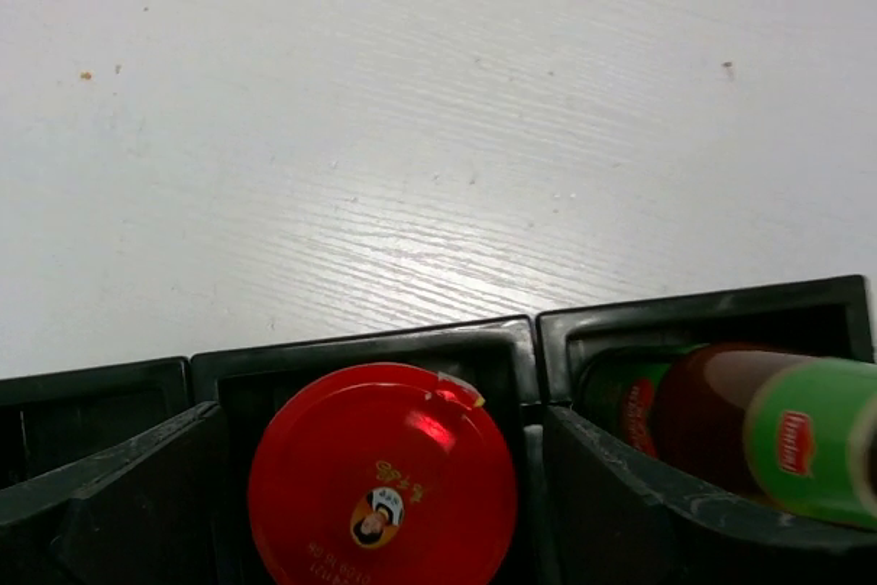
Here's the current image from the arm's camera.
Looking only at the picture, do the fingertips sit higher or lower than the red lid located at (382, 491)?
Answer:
higher
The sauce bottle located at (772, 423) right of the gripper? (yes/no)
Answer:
yes
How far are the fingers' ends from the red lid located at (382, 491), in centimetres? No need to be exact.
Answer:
2
